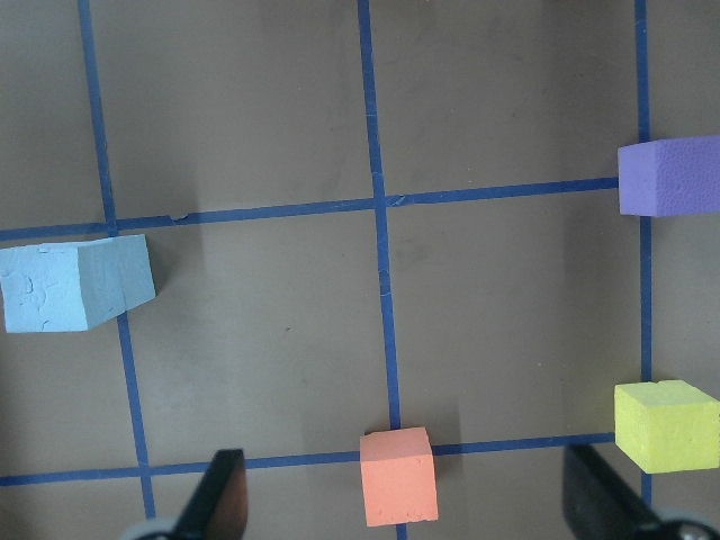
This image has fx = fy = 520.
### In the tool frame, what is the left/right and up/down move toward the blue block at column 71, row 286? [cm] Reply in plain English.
To center the blue block at column 71, row 286 on the tool axis, the gripper moves 21.5 centimetres to the left and 2.4 centimetres up.

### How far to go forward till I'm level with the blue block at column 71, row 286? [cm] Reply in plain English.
Measured along the approach axis, the fingertips are short of the blue block at column 71, row 286 by 20.6 centimetres.

